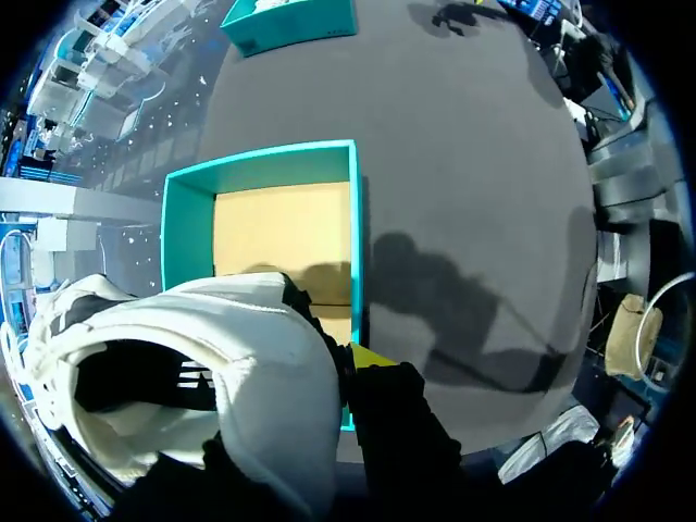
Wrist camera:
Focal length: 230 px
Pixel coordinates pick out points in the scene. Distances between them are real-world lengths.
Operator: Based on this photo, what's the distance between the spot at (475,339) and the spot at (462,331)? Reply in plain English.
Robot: The direct distance between the spot at (475,339) and the spot at (462,331) works out to 3.7 cm.
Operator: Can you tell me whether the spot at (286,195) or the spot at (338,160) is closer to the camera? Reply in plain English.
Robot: Between the spot at (286,195) and the spot at (338,160), the one that comes first in depth is the spot at (338,160).
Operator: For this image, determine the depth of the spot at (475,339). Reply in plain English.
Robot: Judging by eye, the spot at (475,339) is 35.4 cm from the camera.
